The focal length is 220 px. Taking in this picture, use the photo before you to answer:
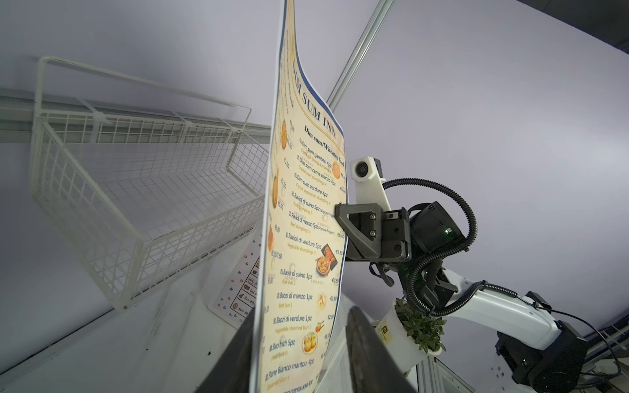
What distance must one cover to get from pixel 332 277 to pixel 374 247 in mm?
67

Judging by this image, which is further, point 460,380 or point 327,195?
point 460,380

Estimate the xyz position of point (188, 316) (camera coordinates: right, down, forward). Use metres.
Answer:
(-0.273, 0.260, 0.496)

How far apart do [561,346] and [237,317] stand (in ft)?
1.96

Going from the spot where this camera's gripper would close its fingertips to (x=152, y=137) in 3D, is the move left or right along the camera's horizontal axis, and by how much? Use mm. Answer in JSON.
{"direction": "left", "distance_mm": 197}

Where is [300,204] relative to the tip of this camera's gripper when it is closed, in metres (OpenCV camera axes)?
(-0.009, -0.041, 0.108)

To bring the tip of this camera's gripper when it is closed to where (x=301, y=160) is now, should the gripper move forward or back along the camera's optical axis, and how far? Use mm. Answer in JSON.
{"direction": "forward", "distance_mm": 109}

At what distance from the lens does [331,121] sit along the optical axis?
25.1 centimetres

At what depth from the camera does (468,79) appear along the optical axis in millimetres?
635

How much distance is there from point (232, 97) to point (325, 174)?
0.803 feet

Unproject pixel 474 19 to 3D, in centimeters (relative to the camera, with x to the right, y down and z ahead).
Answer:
(45.6, -45.0, 60.5)

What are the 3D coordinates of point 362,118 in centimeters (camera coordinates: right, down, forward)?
(18.2, -24.5, 76.5)

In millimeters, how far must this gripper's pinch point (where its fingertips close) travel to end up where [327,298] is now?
151

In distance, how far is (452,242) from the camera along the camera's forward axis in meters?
0.32

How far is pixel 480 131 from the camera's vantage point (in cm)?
64.8

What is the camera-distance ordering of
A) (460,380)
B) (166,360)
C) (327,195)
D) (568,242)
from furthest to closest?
(460,380) → (568,242) → (166,360) → (327,195)

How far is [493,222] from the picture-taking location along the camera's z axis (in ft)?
2.22

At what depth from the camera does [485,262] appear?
70.5 cm

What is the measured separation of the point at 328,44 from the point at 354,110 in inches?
9.85

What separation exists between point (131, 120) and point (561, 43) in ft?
3.04

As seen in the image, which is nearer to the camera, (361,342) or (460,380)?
(361,342)

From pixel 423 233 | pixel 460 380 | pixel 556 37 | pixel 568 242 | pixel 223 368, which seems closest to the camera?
pixel 223 368

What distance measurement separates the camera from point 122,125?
238 millimetres

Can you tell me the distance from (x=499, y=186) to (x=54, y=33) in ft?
3.00

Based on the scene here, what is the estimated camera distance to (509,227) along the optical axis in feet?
2.18

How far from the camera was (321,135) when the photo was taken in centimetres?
23.4
